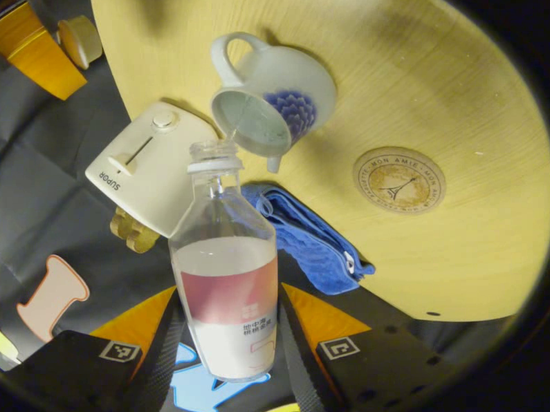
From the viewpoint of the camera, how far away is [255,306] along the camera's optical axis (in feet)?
0.339

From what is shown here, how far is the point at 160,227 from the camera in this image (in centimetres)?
23.3

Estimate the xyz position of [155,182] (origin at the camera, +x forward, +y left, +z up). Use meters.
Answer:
(0.225, 0.136, 0.030)

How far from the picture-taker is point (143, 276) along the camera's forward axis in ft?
1.157

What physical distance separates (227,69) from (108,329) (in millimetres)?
176

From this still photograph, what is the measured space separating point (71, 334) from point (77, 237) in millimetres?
394

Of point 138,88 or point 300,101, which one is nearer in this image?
point 300,101

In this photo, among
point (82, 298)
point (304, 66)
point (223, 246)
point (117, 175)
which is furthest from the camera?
point (82, 298)

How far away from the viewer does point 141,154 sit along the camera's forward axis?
22.0 cm

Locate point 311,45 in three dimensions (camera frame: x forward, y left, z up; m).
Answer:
(0.134, -0.040, 0.145)

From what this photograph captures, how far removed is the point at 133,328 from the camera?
74 millimetres

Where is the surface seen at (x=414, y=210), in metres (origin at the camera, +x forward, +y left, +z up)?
(0.239, -0.178, -0.009)

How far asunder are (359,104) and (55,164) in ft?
1.882

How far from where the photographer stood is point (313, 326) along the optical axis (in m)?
0.093

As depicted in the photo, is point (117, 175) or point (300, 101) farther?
point (117, 175)

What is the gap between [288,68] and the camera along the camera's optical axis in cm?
12.6

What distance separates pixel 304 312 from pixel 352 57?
7.92 inches

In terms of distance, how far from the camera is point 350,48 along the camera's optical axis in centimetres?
12.3

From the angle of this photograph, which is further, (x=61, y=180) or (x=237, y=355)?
(x=61, y=180)

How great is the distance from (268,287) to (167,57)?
0.296 meters

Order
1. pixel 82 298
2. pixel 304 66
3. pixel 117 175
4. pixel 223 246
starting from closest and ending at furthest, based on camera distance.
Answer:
pixel 223 246
pixel 304 66
pixel 117 175
pixel 82 298

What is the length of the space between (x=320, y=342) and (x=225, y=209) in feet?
0.281

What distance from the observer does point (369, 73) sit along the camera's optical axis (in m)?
0.137
